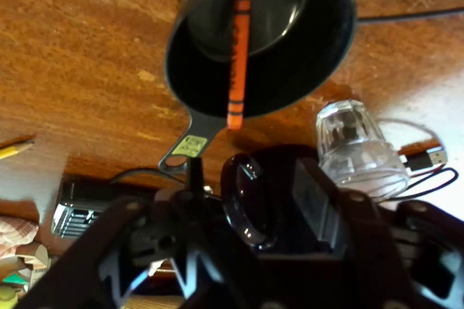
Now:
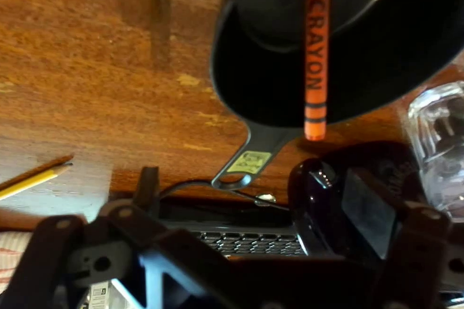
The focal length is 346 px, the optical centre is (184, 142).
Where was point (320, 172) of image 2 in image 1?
[248, 165]
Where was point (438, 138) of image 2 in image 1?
[332, 140]
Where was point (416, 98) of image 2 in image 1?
[321, 110]
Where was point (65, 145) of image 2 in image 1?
[30, 124]
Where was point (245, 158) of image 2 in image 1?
[187, 142]
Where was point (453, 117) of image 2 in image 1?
[345, 126]
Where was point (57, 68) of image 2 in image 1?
[37, 53]
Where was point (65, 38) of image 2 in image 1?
[48, 29]
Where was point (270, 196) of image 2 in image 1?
[208, 187]
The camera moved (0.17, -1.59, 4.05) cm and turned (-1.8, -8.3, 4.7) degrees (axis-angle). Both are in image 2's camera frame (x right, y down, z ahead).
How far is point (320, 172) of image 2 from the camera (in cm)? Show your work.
Same point in image 1: (248, 165)
Lens distortion: small
Without the rotation = (248, 165) rotated by (1.8, 8.3, -4.7) degrees = (303, 147)
Parallax in y = 147 - 172 = -25 px
Pixels from centre = 147 - 142 = 5 px
Depth = (focal length × move down - pixels from centre × move ahead) / parallax = (346 × (-1.59) - 5 × 4.05) / (-25) = (-550.14 - 20.25) / (-25) = -570.39 / (-25) = 22.8 cm
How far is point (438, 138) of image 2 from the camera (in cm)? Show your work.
Same point in image 1: (332, 140)
Lens distortion: small
Without the rotation = (332, 140) rotated by (1.8, 8.3, -4.7) degrees = (395, 113)
Parallax in x = 395 - 438 = -43 px
Pixels from centre = 395 - 184 = 211 px
Depth = (focal length × move right - pixels from centre × move ahead) / parallax = (346 × 0.17 - 211 × 4.05) / (-43) = (58.82 - 854.55) / (-43) = -795.73 / (-43) = 18.5 cm
